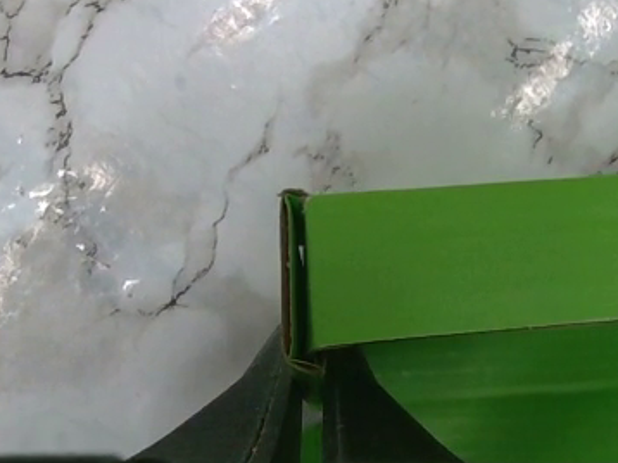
What distance separates the surface at column 430, row 458 from the camera? Round it. Reply in plain English. -> In camera coordinates, the surface at column 430, row 458 has a depth of 0.08 m.
Please report the distance between the lens and the surface at column 442, row 177. Round it. Reply in plain English. -> The range from the camera to the surface at column 442, row 177 is 0.18 m.
Does the surface at column 99, row 71 appear closer to the camera than the surface at column 342, row 296 in this picture? -> nope
The surface at column 240, row 330: less than 0.41 m from camera? -> yep
How much distance separates the camera from the surface at column 94, row 436? Round it. Reply in plain English. -> The depth of the surface at column 94, row 436 is 0.17 m.
Camera distance of the surface at column 584, row 161? Round it. Reply in plain English. -> The camera depth at the surface at column 584, row 161 is 0.18 m.
